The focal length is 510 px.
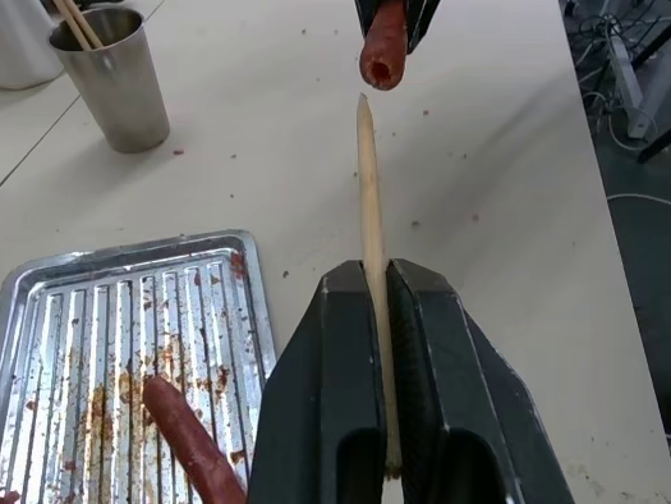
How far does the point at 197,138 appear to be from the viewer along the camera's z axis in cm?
38.8

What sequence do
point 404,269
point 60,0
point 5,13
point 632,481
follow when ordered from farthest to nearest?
point 5,13 → point 60,0 → point 632,481 → point 404,269

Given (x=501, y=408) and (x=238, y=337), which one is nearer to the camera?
(x=501, y=408)

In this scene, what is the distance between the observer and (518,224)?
31.3 cm

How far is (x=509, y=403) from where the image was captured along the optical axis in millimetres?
63

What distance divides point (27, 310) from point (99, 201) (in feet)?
0.302

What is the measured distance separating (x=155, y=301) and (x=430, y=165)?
0.654 feet

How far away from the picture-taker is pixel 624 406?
237mm

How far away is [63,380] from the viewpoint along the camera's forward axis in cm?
25.1

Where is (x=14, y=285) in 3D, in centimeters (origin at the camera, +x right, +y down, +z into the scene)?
(-18.2, 1.9, 28.5)

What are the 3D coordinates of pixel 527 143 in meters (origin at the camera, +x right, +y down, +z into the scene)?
(0.138, -0.078, 0.364)

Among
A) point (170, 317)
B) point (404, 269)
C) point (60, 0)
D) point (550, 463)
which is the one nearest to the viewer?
point (550, 463)

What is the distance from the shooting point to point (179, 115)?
0.410 meters

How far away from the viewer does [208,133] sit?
39.1 cm

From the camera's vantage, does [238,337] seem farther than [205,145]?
No

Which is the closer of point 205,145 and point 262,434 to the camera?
point 262,434

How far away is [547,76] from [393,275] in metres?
0.399

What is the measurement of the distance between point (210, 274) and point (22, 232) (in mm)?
138

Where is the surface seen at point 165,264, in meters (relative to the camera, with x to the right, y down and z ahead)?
(-0.099, 0.007, 0.295)

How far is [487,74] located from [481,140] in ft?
0.297

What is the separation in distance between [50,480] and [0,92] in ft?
1.244

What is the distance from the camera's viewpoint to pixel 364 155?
0.473 ft

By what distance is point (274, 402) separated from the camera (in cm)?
6.5
